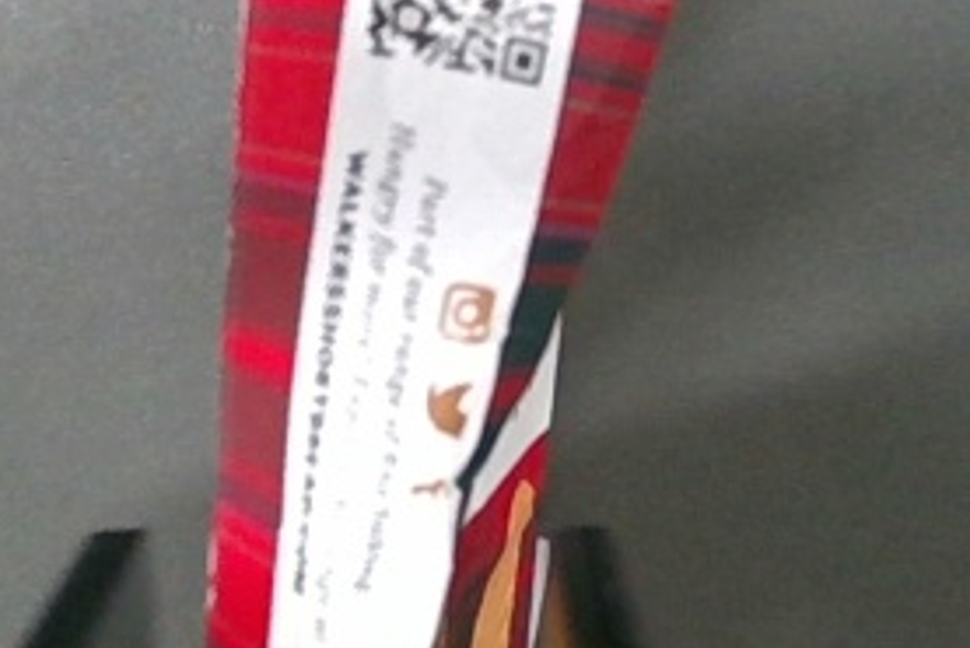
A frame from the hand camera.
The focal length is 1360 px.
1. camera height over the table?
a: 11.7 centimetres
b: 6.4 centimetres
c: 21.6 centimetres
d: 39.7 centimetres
c: 21.6 centimetres
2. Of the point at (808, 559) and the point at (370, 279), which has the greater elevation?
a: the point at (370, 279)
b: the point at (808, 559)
a: the point at (370, 279)
